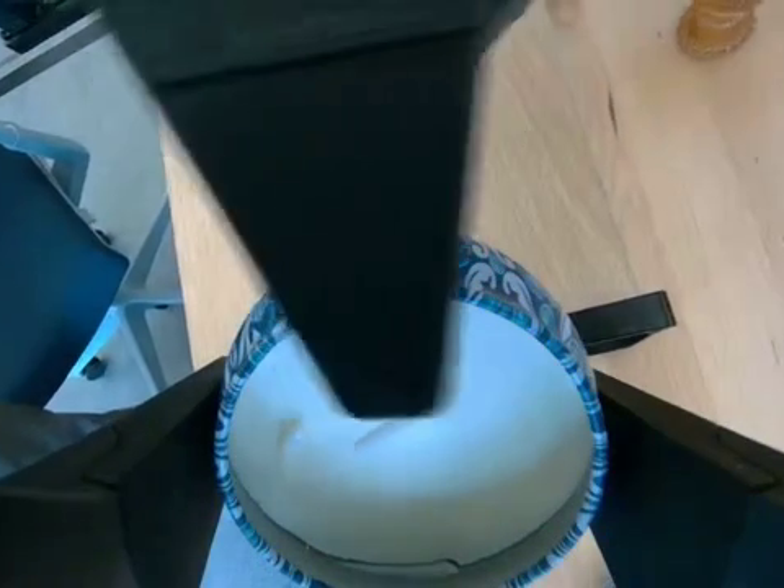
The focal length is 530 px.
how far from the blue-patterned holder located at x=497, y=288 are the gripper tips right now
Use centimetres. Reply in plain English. Measured at the fingertips, my distance to the blue-patterned holder located at x=497, y=288 is 4.0 centimetres.
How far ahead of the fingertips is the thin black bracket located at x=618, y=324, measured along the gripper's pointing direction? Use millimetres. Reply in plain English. In the pointing direction, the distance still to close between the jaws and the thin black bracket located at x=618, y=324 is 48 millimetres.
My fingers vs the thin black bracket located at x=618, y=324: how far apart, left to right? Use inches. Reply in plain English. The lateral shift required before the jaws line up with the thin black bracket located at x=618, y=324 is 2.7 inches to the right.
